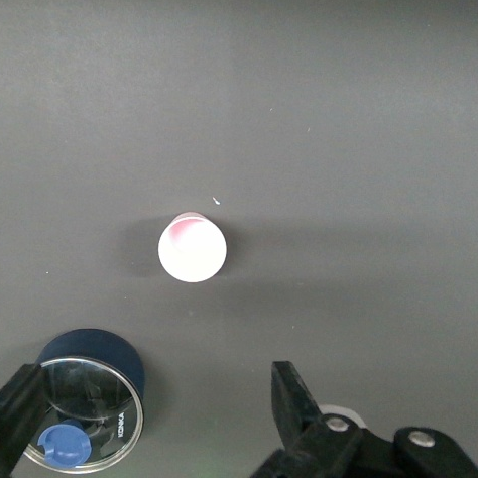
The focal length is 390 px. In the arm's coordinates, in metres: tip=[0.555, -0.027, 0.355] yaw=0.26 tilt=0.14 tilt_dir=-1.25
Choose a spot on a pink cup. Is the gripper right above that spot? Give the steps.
Pink cup: pixel (193, 248)
Where the gripper would land: (172, 238)
Gap right in the image ≈ 0.025 m
Gap up in the image ≈ -0.020 m
Image right, in the arm's axes = (cos(yaw), sin(yaw)) = (cos(0.26), sin(0.26)) = (0.966, 0.257)
Image up, in the arm's axes = (-sin(yaw), cos(yaw)) = (-0.257, 0.966)
Move = gap right × image right + gap up × image up = 0.025 × (0.966, 0.257) + (-0.020) × (-0.257, 0.966) = (0.029, -0.013) m
Target = tip + move = (0.555, -0.027) + (0.029, -0.013) = (0.584, -0.040) m
Length of the move = √(0.029² + (-0.013)²) = 0.032 m
Lined up (within 0.02 m)? 0.032 ≥ 0.02, so no
